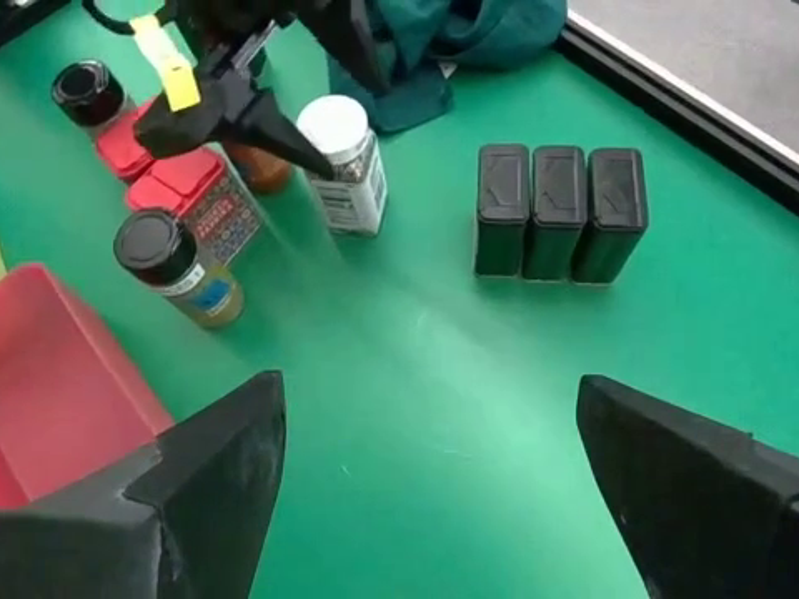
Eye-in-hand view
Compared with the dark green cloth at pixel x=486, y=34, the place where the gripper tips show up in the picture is lower.
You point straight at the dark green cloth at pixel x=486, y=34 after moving 7.0 cm to the right and 10.7 cm up.
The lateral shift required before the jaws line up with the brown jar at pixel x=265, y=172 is 10.6 cm to the left.
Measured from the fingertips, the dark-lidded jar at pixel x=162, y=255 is 25.5 cm away.
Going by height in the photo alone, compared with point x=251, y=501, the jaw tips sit higher.
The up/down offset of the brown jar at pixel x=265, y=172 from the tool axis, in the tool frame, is 0.3 cm up.
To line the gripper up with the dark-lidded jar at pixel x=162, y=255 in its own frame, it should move 14.2 cm to the left and 2.9 cm down.
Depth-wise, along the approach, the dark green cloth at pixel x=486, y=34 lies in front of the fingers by 38.2 cm.
